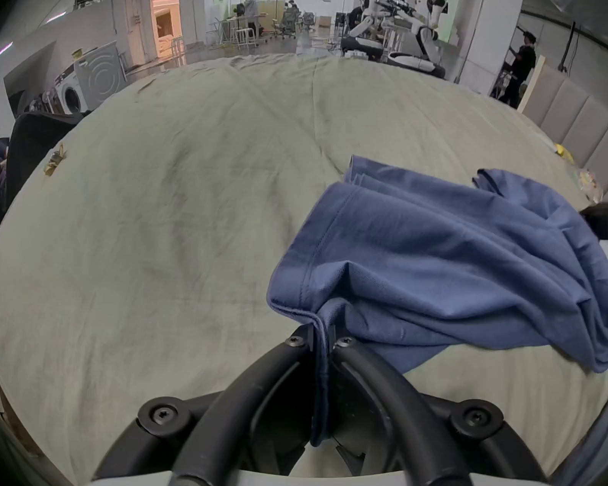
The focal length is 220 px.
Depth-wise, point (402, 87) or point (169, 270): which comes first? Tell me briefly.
That would be point (169, 270).

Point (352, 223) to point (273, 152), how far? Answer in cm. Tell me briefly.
Somewhere around 13.3 cm.

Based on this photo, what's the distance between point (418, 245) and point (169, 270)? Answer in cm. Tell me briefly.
About 19.5 cm, straight-line.

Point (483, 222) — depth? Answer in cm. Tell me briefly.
That's 17.5 cm.

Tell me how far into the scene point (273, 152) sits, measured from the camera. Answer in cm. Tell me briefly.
It's 22.9 cm away.

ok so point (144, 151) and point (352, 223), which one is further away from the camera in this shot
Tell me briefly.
Point (144, 151) is farther.

